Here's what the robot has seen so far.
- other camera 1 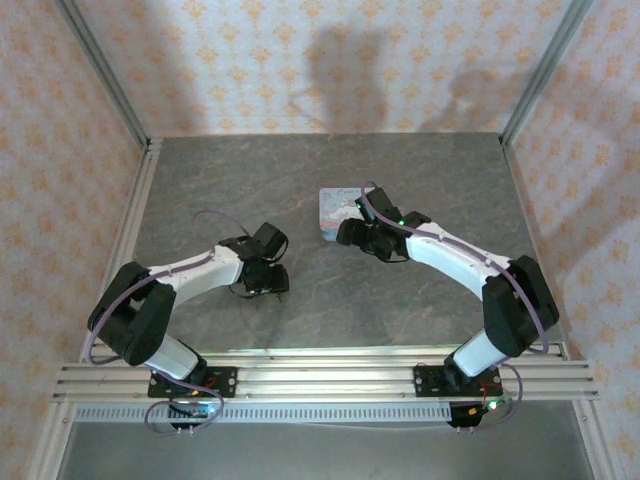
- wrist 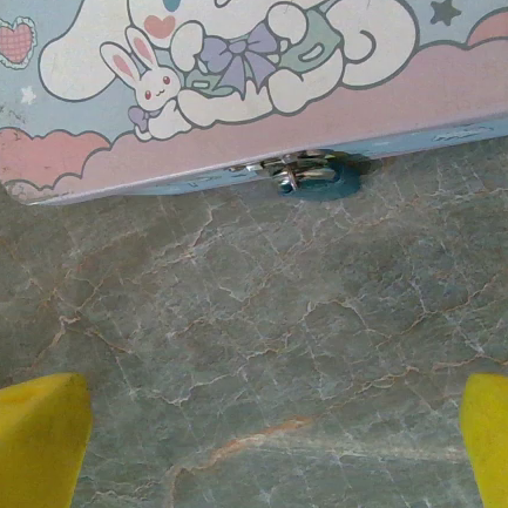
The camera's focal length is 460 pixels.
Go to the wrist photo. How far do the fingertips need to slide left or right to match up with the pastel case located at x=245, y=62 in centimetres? 0.7cm to the left
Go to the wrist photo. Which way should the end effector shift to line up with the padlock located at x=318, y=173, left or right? right
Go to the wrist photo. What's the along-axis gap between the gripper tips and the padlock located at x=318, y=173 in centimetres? ~6.5cm
